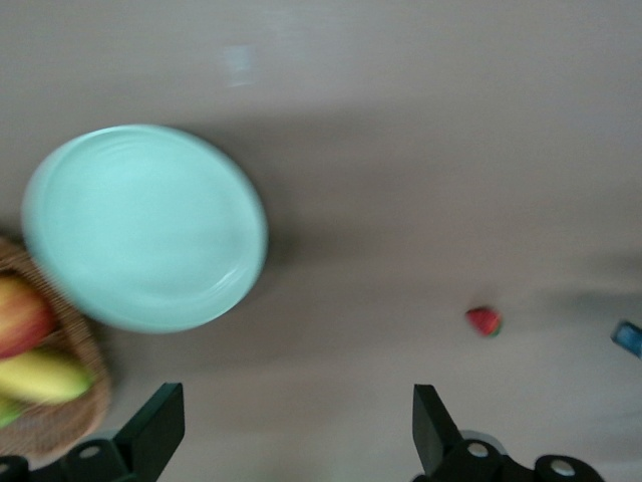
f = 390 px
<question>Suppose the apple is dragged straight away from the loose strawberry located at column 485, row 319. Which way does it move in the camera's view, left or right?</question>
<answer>Left.</answer>
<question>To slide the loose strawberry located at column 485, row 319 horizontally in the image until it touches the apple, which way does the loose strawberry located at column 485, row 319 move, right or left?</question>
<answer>Left.</answer>
